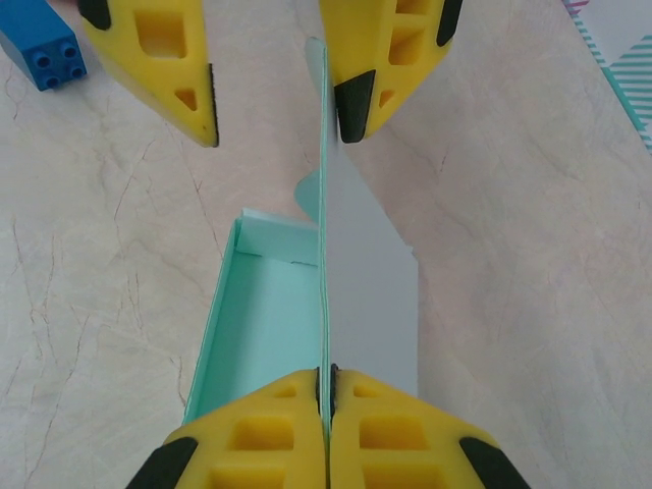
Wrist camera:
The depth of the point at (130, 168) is 25 centimetres.
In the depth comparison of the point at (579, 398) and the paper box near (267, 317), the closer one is the paper box near (267, 317).
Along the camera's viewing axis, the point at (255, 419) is 7 centimetres out.
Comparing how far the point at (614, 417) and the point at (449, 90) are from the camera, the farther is the point at (449, 90).
